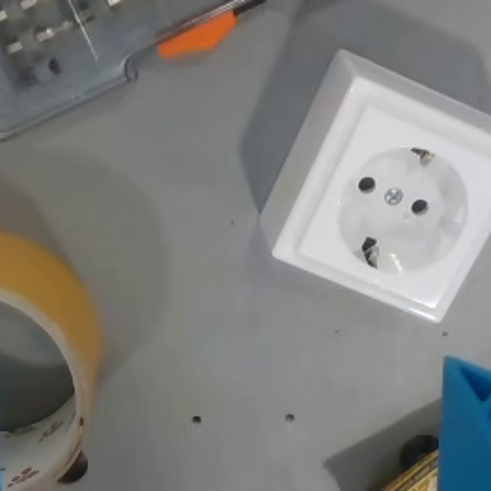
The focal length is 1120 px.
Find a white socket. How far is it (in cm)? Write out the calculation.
Pixel: (400, 176)
Edges: (294, 146), (487, 234)
Size in pixels = sqrt((487 - 294)**2 + (234 - 146)**2) = 212 px
Actual size ~ 6.9 cm
Distance from the camera = focal length * actual size / size in pixels = 1120 * 6.9 / 212 = 36.5 cm
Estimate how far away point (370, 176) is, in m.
0.36
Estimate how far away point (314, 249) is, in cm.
35.2
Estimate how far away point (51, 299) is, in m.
0.38
